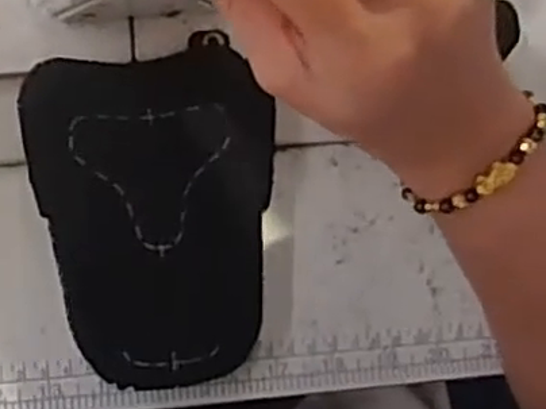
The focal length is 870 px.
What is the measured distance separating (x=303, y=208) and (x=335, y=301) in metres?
0.05

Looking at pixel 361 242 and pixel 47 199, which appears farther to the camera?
pixel 361 242

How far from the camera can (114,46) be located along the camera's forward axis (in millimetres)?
387

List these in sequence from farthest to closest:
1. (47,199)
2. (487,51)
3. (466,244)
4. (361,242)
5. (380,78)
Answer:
(361,242)
(47,199)
(466,244)
(487,51)
(380,78)

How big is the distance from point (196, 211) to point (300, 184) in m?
0.06

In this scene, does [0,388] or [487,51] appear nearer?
[487,51]

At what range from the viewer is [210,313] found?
0.38 meters

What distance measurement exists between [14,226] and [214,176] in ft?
0.30

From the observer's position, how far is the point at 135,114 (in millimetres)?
376

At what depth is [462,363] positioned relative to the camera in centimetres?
41.3

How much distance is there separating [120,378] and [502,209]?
0.17 meters

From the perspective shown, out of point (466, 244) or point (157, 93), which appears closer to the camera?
point (466, 244)

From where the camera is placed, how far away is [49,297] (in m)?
0.39

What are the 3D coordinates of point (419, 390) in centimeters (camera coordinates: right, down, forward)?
(9.9, 12.7, 59.7)

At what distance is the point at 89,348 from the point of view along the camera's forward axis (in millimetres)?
370

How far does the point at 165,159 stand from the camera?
37.9 cm

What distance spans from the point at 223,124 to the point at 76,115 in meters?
0.06

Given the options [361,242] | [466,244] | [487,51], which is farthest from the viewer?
[361,242]

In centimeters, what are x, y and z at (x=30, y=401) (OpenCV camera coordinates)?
(-10.8, 8.8, 38.0)

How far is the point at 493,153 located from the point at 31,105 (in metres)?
0.20

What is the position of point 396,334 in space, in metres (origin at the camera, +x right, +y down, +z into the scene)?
(0.057, 0.060, 0.410)

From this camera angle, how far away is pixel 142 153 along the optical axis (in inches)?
14.84

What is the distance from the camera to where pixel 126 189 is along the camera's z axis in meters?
0.38
